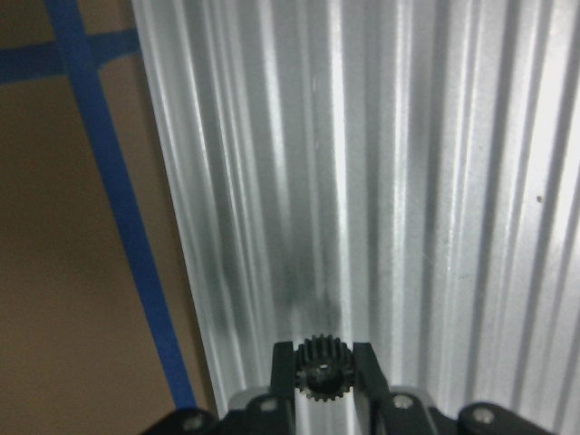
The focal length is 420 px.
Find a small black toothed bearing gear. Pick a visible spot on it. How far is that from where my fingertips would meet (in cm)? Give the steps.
Where the fingertips would meet: at (322, 369), depth ≈ 16.0 cm
Small black toothed bearing gear: at (324, 366), depth ≈ 14.8 cm
Forward = object depth - fingertip depth = 14.8 - 16.0 = -1.2 cm
Right of the fingertips ≈ 0.0 cm
Down from the fingertips ≈ -0.5 cm
Straight-line distance = √(forward² + right² + down²) = √((-1.2)² + 0.0² + (-0.5)²) = 1.3 cm
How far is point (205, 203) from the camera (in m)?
0.15
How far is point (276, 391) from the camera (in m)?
0.12
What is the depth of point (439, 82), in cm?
13.1
